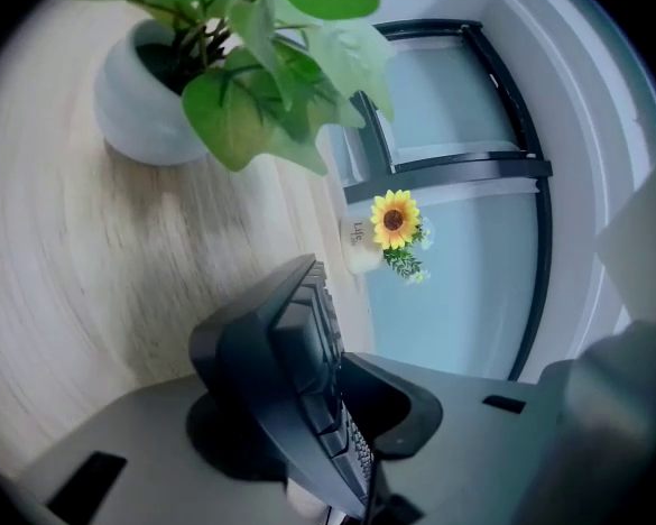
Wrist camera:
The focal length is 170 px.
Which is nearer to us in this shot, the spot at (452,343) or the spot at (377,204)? The spot at (377,204)
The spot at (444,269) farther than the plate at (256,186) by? The camera can't see the plate from here.
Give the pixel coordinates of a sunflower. (396,219)
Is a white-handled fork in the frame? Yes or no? No
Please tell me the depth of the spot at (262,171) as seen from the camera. 12.8 centimetres
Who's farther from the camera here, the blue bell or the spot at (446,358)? I don't see the blue bell anywhere in the frame.
